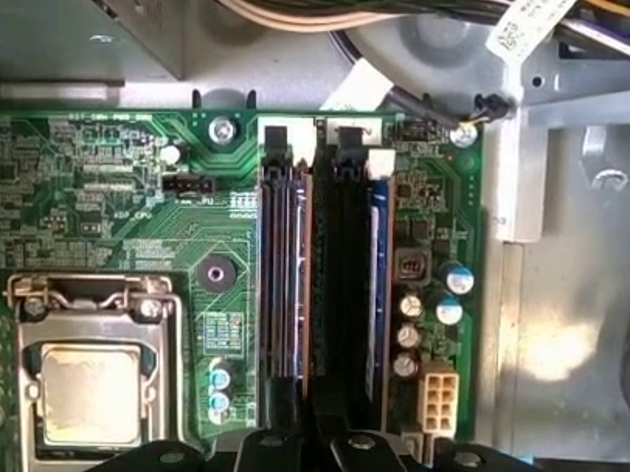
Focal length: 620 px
1. In a Ken Burns effect going from the CPU socket to the pale power connector, does the view drift right or left?
Right
2. Does moving the pale power connector to the image centre require increasing its x-coordinate?
No
